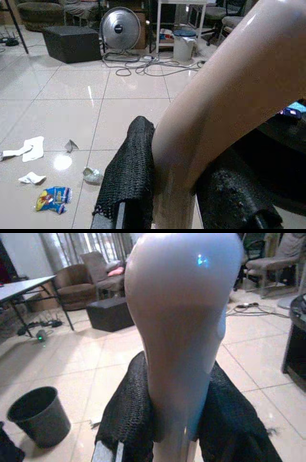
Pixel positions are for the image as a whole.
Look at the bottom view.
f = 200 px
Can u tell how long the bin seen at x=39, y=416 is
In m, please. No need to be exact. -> 0.31 meters
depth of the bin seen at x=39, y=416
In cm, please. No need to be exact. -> 87 centimeters
